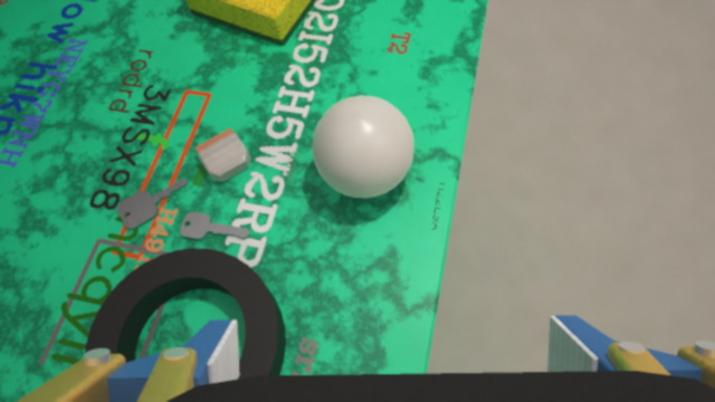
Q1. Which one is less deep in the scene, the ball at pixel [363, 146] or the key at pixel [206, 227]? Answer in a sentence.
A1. Comparing the ball at pixel [363, 146] with the key at pixel [206, 227], the nearer to the camera is the ball.

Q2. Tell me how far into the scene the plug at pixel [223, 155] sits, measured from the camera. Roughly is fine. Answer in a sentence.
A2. From where the picture was taken, the plug at pixel [223, 155] is about 38 cm away.

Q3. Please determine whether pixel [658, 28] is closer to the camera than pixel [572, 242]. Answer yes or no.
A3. no

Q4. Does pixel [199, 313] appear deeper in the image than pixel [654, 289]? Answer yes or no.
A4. no

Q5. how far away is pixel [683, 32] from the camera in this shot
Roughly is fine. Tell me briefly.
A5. The camera's distance to pixel [683, 32] comes out to 147 cm.

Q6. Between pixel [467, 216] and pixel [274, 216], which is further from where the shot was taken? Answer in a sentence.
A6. Comparing pixel [467, 216] and pixel [274, 216], the more distant object is pixel [467, 216].

